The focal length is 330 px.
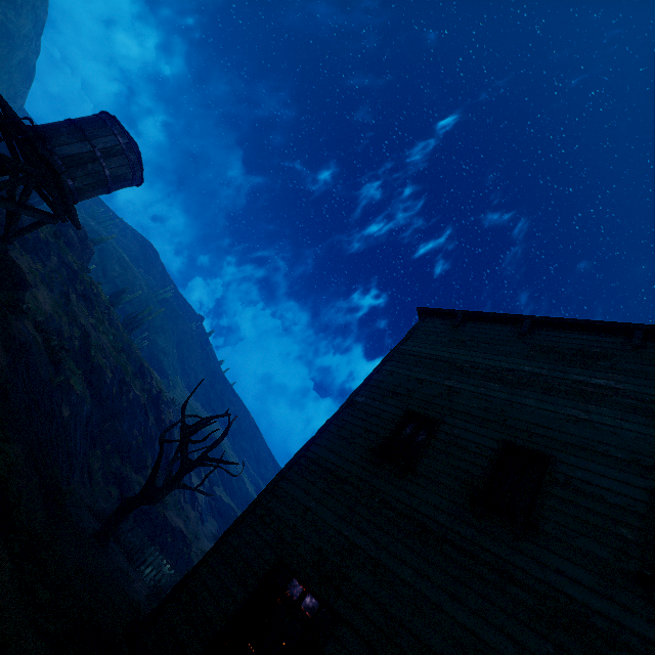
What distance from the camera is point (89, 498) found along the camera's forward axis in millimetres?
15312

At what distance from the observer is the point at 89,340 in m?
21.2

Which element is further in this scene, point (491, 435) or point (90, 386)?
point (90, 386)

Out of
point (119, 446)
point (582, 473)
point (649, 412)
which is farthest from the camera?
point (119, 446)

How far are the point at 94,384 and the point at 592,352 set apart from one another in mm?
24187

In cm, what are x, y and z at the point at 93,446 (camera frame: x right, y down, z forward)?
(-1344, 685, 1883)

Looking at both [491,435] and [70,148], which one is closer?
[491,435]

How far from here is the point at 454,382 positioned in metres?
7.77

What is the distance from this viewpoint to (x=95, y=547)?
37.0 ft

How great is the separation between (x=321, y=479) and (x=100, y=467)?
1810 cm

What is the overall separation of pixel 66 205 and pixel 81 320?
12.9 meters

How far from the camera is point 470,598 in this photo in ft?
14.2

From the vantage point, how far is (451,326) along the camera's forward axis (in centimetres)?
972

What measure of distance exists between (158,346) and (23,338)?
1920 inches

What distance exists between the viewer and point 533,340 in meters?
8.12

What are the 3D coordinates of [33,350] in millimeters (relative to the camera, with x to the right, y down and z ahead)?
(-10844, 849, 12070)

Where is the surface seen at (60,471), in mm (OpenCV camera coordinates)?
(-9228, 4977, 11336)

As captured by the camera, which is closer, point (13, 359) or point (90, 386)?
point (13, 359)

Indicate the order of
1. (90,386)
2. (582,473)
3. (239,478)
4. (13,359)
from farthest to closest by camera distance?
(239,478) → (90,386) → (13,359) → (582,473)

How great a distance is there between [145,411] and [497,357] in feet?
88.3

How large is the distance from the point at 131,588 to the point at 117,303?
102 feet

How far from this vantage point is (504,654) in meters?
3.79

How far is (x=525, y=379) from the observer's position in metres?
7.15
